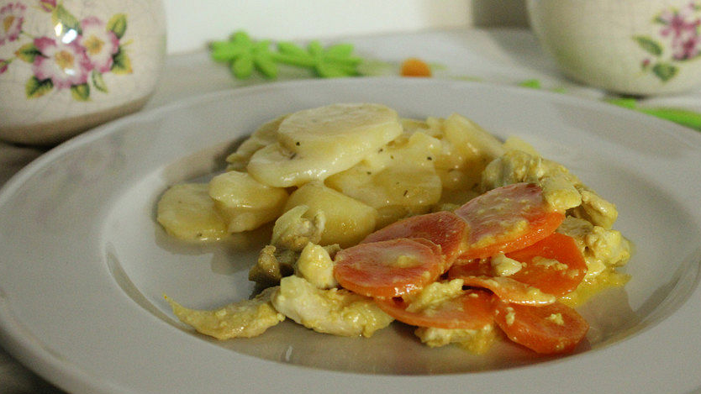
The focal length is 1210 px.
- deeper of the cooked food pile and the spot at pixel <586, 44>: spot at pixel <586, 44>
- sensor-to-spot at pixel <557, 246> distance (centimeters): 39.5
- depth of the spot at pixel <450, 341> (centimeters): 36.6
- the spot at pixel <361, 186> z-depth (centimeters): 43.5
